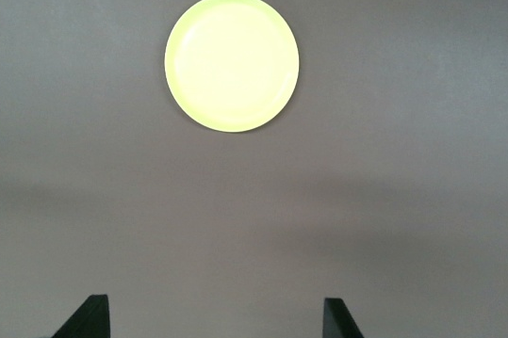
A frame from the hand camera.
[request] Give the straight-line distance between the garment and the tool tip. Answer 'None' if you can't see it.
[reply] None
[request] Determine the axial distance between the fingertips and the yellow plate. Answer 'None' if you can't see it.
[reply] 373 millimeters
